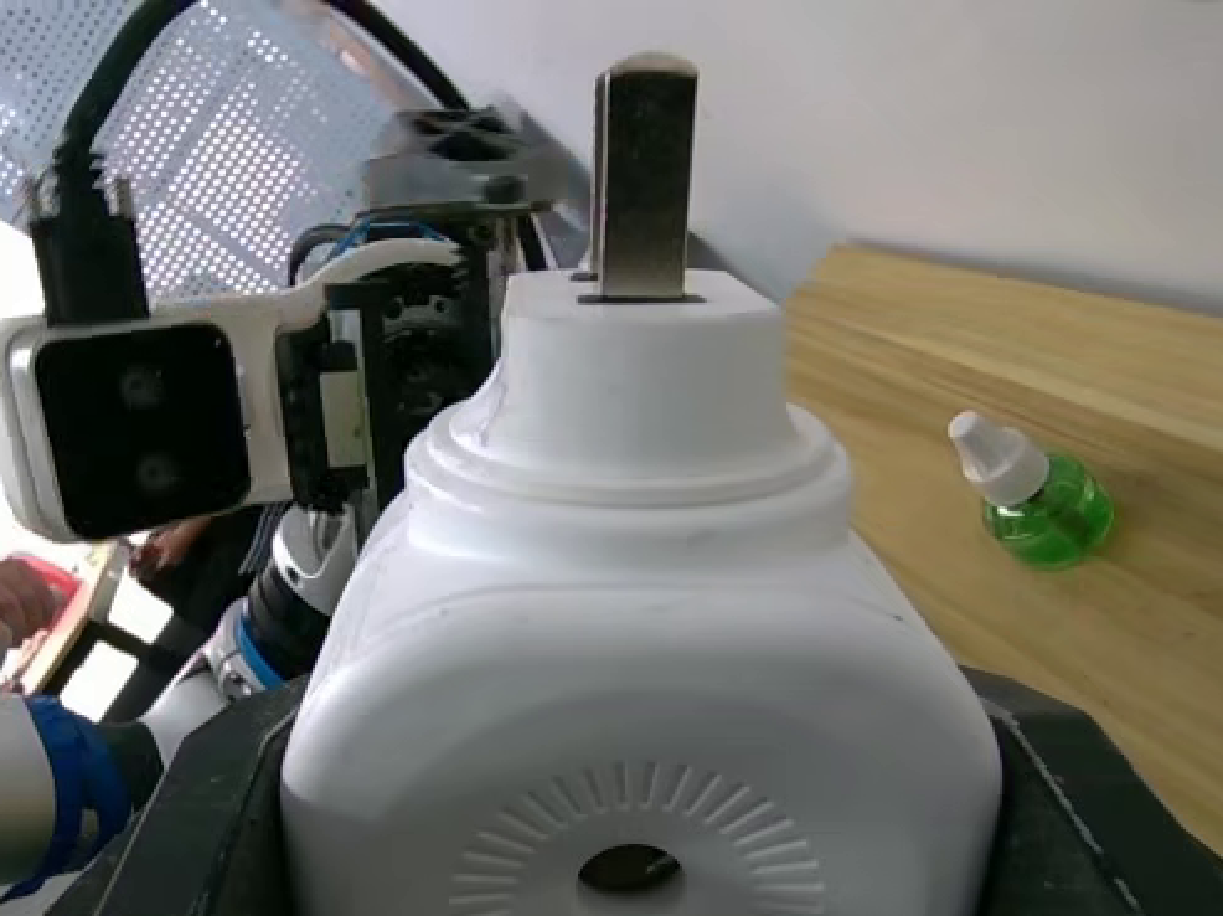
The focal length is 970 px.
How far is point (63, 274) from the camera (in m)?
0.178
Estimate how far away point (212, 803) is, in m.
0.073
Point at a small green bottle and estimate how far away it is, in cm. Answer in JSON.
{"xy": [1050, 510], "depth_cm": 39.8}
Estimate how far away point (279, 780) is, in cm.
7.7
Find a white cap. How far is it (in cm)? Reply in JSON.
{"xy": [1005, 465], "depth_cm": 38.6}
